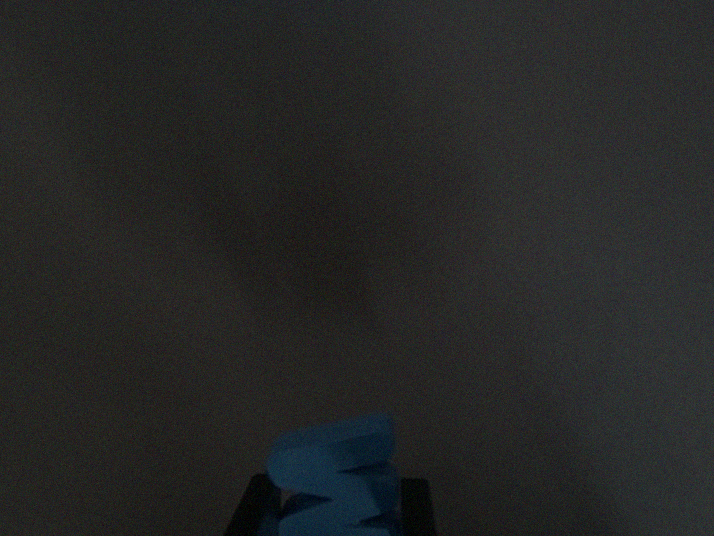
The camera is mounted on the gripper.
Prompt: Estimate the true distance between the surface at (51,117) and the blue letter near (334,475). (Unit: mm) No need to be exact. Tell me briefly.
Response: Roughly 176 millimetres.

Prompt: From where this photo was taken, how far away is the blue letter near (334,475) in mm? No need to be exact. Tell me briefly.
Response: Around 136 millimetres.

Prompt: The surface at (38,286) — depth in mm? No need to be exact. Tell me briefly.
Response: Depth: 252 millimetres.

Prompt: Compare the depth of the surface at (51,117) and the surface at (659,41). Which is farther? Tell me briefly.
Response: The surface at (51,117), by depth.

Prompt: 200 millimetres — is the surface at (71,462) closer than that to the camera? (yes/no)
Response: no

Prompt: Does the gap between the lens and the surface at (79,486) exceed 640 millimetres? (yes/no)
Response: no

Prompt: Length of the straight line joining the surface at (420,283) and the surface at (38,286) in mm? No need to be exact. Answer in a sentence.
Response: That's roughly 155 millimetres.

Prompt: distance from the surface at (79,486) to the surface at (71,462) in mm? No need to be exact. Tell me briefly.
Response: About 13 millimetres apart.

